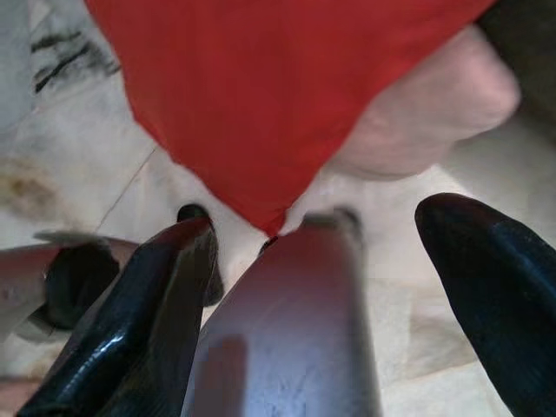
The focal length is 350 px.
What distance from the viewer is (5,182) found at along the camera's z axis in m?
0.757

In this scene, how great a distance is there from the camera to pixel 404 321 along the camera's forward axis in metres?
0.601

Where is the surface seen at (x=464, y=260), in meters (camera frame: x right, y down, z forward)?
(0.042, 0.013, 0.078)

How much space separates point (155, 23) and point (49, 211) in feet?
1.979

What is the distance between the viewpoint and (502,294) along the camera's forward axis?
0.219 feet

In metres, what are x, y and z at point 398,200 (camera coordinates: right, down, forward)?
(0.205, -0.007, 0.587)

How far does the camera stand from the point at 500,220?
0.073 meters

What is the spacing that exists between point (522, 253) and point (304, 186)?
34.9 cm

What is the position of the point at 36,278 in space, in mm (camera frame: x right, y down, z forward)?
(-212, 65, 306)

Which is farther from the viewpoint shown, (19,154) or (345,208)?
(19,154)

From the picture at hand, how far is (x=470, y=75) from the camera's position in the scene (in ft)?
0.924

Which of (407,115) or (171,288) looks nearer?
(171,288)

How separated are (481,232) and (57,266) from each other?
1.164ft

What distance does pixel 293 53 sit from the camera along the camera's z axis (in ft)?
0.775

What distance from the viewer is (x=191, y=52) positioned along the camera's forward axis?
29.9cm

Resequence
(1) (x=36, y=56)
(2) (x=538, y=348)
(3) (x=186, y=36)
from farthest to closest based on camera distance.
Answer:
(1) (x=36, y=56), (3) (x=186, y=36), (2) (x=538, y=348)

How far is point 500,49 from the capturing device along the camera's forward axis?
0.269 meters

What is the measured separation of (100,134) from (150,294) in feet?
2.404

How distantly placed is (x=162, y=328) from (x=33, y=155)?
0.846m

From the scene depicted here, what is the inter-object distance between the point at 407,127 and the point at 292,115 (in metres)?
0.133

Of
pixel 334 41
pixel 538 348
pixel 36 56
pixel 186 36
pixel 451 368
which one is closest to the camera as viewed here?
pixel 538 348

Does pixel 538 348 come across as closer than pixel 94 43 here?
Yes

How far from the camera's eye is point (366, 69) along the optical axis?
22.9 centimetres
